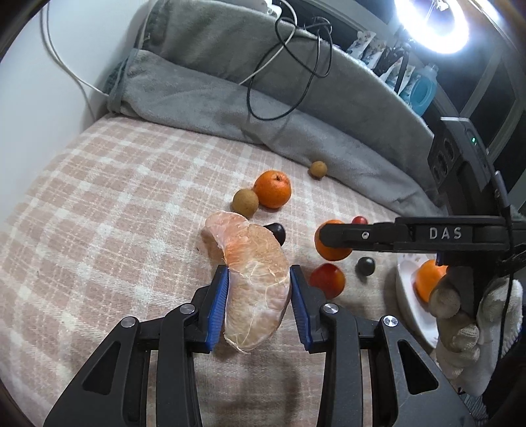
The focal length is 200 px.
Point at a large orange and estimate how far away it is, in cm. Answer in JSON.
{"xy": [273, 189], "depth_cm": 20.1}
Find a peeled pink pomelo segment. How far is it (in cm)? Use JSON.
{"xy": [258, 297], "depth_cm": 10.2}
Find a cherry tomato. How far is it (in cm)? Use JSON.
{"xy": [327, 278], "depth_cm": 15.9}
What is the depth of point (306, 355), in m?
0.129
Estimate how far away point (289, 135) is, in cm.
27.8
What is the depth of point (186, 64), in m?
0.234
